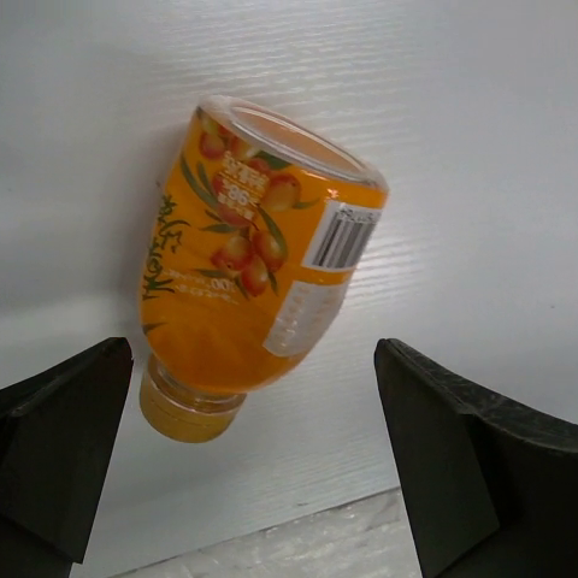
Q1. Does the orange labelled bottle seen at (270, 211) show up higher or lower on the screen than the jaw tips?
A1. higher

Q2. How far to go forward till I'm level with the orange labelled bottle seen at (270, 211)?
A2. 0.012 m

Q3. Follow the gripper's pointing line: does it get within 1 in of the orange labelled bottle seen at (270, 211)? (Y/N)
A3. N

